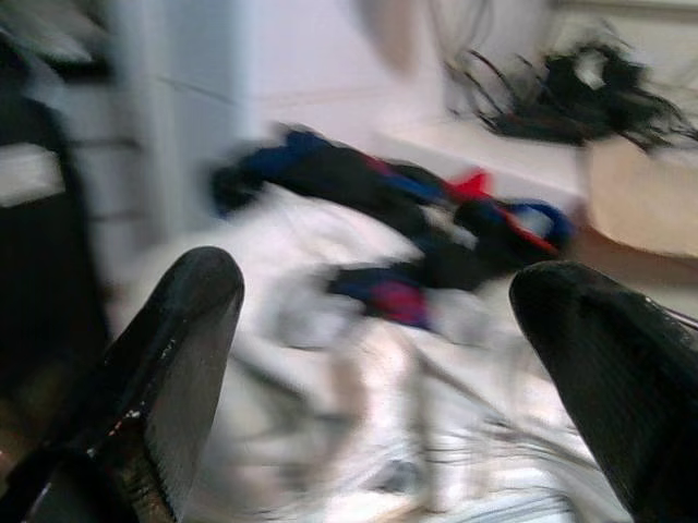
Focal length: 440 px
The estimated depth of the spot at pixel (369, 411) from the camera is 21.8 cm.
Depth-wise, the spot at pixel (512, 499) exceeds the spot at pixel (652, 307) by 16.0 cm.
From the camera's viewpoint, the closer of the spot at pixel (416, 68) and the spot at pixel (650, 500) is the spot at pixel (650, 500).
The depth at the spot at pixel (299, 462) is 20.4 cm.
Relative to the camera, the spot at pixel (617, 359) sits at a depth of 6.9 cm.
